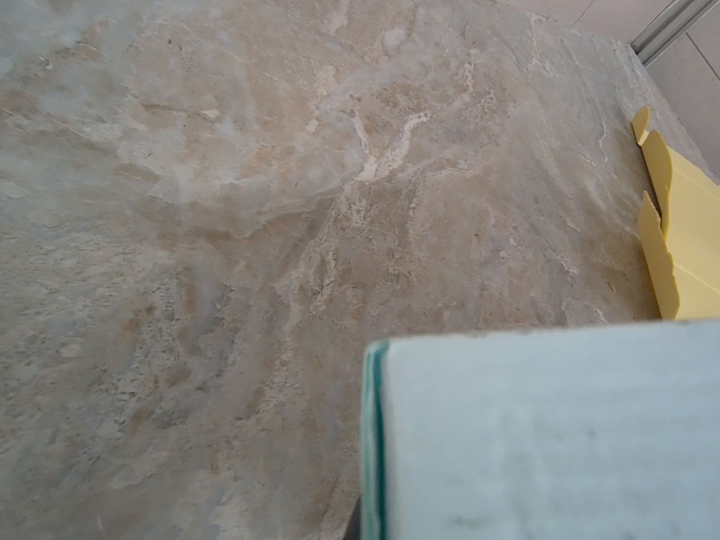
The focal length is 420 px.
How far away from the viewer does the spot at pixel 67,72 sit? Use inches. 7.8 in
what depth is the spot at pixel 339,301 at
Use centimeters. 20.4 cm
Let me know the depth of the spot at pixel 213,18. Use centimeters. 25.1 cm
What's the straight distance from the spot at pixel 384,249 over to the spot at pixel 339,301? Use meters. 0.042 m
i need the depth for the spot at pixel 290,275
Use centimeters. 20.0 cm
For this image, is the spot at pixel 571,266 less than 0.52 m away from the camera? yes
